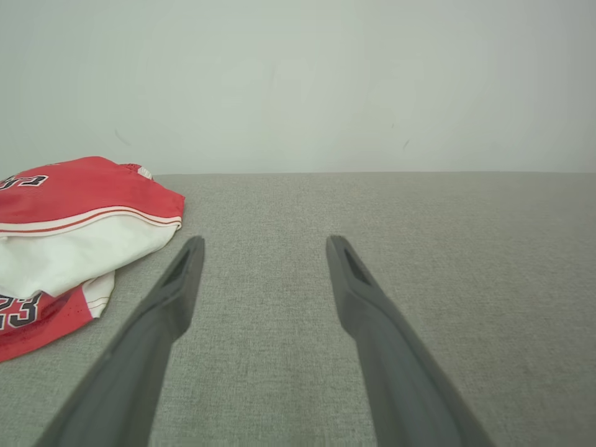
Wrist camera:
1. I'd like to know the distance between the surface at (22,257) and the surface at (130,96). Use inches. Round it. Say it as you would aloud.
Eighteen inches.
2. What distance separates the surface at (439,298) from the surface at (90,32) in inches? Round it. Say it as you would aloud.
Twenty-six inches.
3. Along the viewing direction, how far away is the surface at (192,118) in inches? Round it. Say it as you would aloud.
Twenty-three inches.
